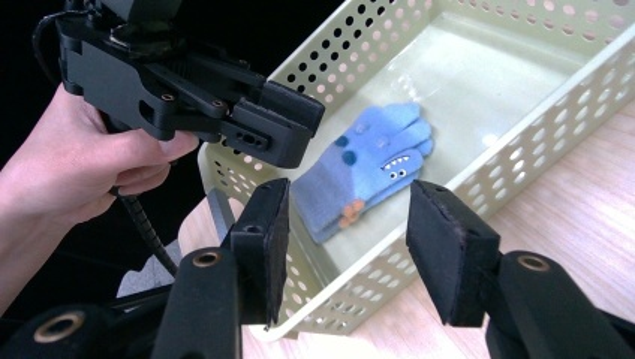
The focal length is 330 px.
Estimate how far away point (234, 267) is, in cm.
6.7
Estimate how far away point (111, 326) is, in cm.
5.6
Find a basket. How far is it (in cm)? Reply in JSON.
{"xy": [514, 68], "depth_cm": 26.2}
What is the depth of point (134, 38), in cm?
17.1
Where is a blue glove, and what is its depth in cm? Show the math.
Location: (369, 163)
Edge pixels: (297, 209), (424, 121)
Size in pixels = sqrt((424 - 297)^2 + (209 - 121)^2) = 155 px
Real size ≈ 13.1 cm
Distance = focal length * real size / size in pixels = 330 * 13.1 / 155 = 27.9 cm
